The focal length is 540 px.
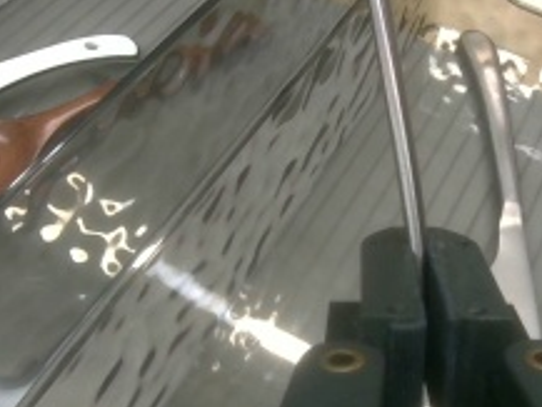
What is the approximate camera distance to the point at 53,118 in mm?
253

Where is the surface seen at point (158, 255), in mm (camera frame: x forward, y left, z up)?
(152, 29, -14)

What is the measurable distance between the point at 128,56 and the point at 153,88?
0.318 ft

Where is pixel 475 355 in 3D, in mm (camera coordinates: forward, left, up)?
(71, -28, -21)

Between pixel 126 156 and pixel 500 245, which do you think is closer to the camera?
pixel 126 156

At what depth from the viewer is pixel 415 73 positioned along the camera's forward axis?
0.27 metres

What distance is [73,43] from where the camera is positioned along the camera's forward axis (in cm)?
27.3

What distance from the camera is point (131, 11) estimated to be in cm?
30.2

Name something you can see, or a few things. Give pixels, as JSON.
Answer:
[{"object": "thin metal utensil handle", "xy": [393, 86]}]

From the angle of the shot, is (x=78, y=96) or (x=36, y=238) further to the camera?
(x=78, y=96)

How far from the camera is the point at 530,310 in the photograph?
0.20 m

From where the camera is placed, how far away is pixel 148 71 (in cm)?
18.2

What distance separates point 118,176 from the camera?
0.20 metres

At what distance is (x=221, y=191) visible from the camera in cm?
16.6

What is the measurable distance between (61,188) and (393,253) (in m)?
0.12

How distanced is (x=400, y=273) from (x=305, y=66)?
0.11 m

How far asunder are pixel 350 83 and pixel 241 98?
0.05 metres

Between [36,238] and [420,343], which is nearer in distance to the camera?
[420,343]
